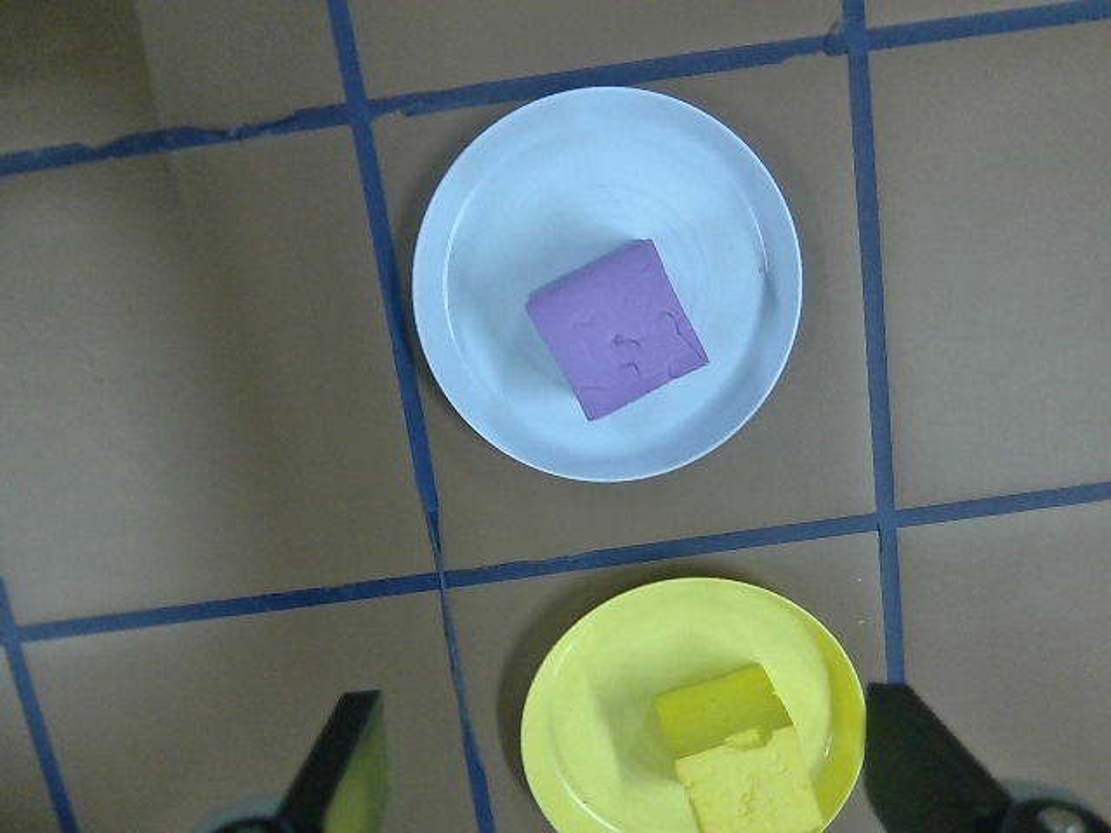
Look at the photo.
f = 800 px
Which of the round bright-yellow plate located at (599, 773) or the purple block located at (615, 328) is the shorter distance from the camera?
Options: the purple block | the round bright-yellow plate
the purple block
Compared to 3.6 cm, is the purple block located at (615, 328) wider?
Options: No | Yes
Yes
